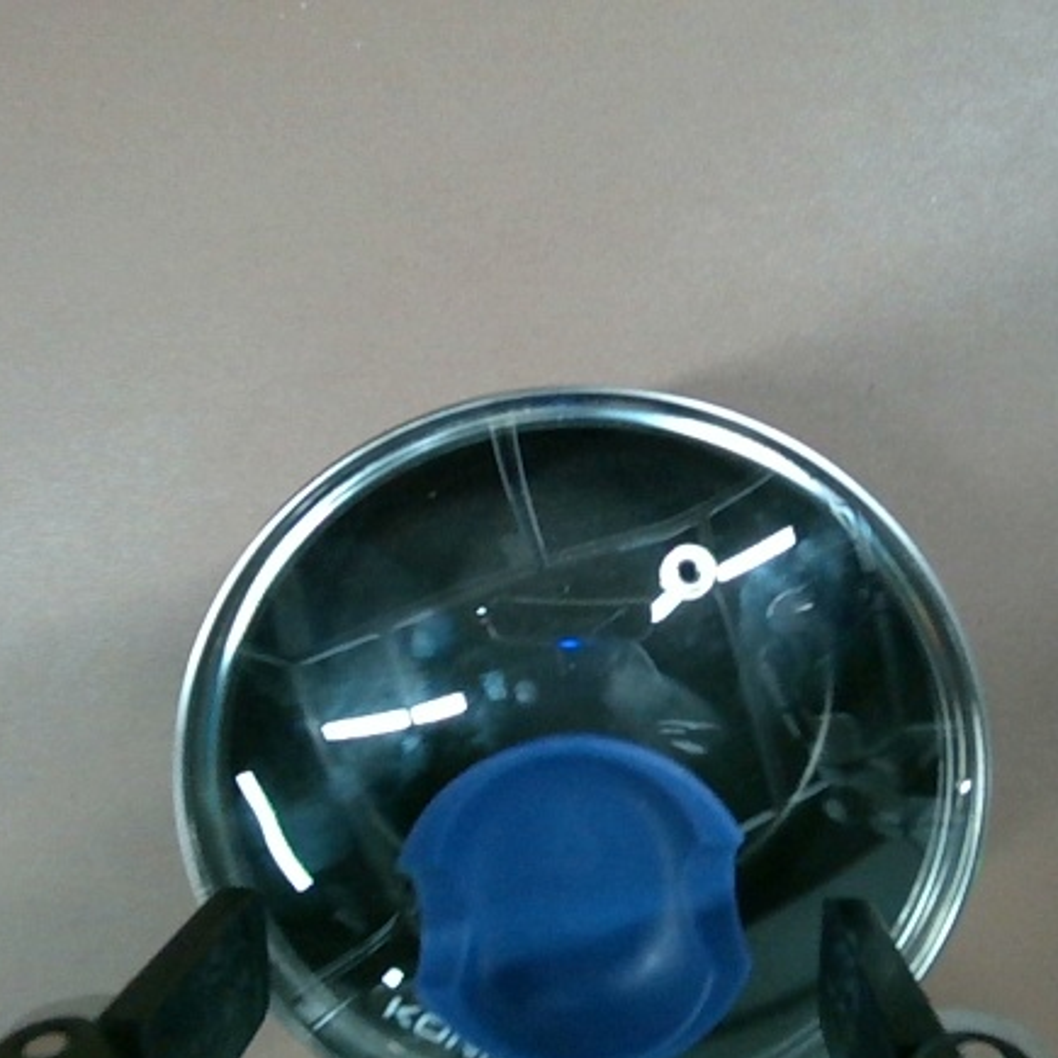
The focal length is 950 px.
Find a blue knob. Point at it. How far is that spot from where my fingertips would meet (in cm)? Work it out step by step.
Where the fingertips would meet: pixel (544, 950), depth ~ 16.4 cm
Blue knob: pixel (575, 905), depth ~ 15.3 cm
Forward = object depth - fingertip depth = 15.3 - 16.4 = -1.1 cm
Right of the fingertips ~ 0.6 cm
Down from the fingertips ~ -1.1 cm
Total distance = sqrt(forward**2 + right**2 + down**2) = sqrt((-1.1)**2 + 0.6**2 + (-1.1)**2) = 1.7 cm
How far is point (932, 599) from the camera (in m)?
0.187
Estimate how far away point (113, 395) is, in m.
0.268
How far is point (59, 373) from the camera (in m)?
0.267
